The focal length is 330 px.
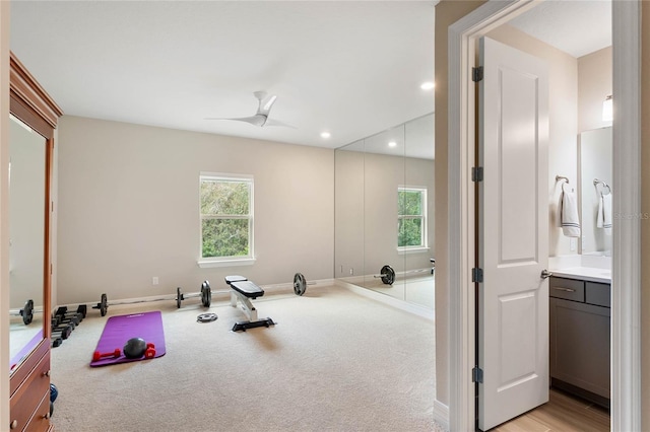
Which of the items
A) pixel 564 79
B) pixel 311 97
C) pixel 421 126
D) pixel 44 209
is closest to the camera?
pixel 44 209

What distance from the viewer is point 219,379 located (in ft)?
8.66

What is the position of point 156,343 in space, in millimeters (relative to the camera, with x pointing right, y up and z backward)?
(-1717, -1302, -3391)

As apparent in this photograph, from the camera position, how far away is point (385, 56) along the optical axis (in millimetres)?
2877

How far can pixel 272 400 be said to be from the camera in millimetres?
2338

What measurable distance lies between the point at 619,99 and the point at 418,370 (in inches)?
92.3

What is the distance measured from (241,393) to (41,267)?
59.7 inches

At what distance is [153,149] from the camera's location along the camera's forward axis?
4996 millimetres

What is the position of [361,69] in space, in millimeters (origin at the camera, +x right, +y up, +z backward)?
(340, 1382, -3127)

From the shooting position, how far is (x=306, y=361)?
298cm

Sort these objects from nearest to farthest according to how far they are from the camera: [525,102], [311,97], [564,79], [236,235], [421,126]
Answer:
[525,102] → [564,79] → [311,97] → [421,126] → [236,235]

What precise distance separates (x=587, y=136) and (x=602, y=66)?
553mm

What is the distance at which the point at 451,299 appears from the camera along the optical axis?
1.97 metres

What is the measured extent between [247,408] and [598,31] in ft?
11.9

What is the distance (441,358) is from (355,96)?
2893 mm

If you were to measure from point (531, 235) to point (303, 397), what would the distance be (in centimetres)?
192

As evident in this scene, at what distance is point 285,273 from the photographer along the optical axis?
6.02m

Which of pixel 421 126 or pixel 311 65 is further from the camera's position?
pixel 421 126

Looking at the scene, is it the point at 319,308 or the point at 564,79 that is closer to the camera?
the point at 564,79

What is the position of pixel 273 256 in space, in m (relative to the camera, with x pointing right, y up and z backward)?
(-0.91, -0.71, -5.91)

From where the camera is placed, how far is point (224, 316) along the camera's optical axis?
14.4 feet

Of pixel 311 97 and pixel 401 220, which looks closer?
pixel 311 97

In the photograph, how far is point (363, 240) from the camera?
5.77 meters
